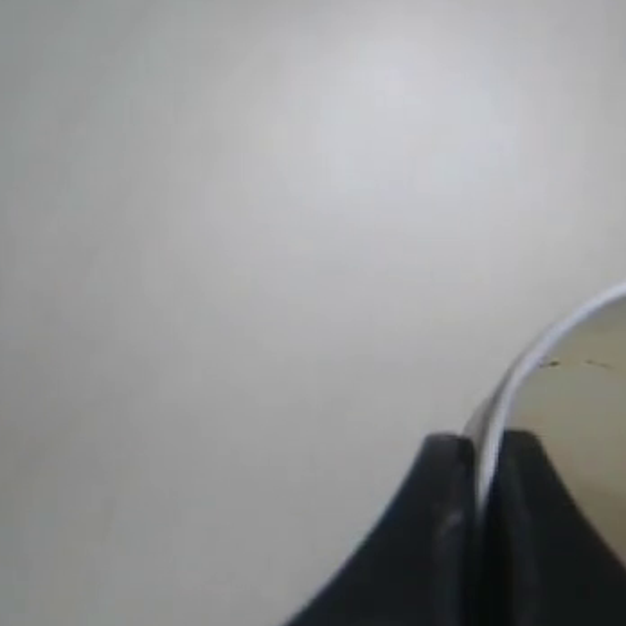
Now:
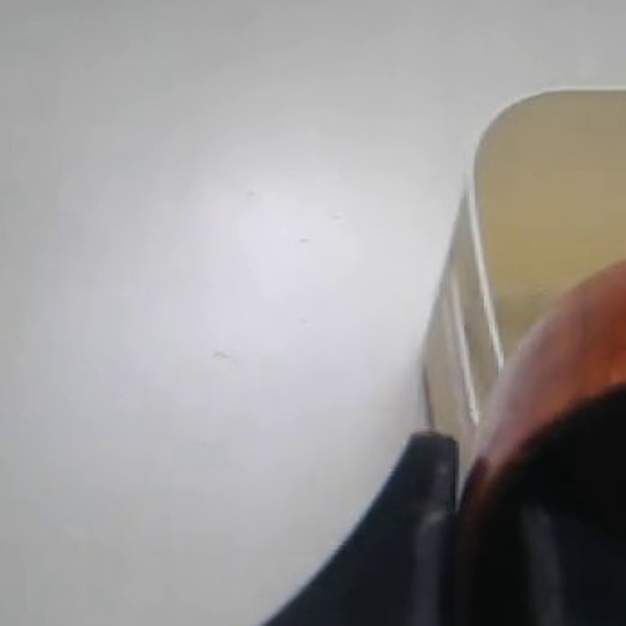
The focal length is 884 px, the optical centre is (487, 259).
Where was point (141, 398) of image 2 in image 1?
[540, 245]
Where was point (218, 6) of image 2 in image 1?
out of view
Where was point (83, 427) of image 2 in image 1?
[484, 256]
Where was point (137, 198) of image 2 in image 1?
[557, 22]
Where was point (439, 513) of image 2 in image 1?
on the gripper
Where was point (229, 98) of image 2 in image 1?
out of view
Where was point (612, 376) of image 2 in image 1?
moved
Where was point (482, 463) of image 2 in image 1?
on the gripper
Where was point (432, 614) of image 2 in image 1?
on the gripper
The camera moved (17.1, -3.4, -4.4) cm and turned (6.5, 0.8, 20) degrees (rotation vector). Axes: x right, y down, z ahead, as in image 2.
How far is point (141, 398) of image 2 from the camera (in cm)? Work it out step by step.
Same point in image 1: (540, 245)
Lens distortion: small
Corrected for the turn = (540, 245) rotated by (-6.5, -0.8, -20) degrees = (537, 328)
Disparity in x = 537 - 141 = 396 px
Pixels from centre = 537 - 487 = 50 px
Depth = (focal length × move right - pixels from centre × move ahead) / disparity = (884 × 17.1 - 50 × (-4.4)) / 396 = (15116.4 - (-220)) / 396 = 15336.4 / 396 = 38.7 cm
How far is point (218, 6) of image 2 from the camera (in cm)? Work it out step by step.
Same point in image 1: out of view, so can't triangulate
Depth by eye ≈ 53.4 cm
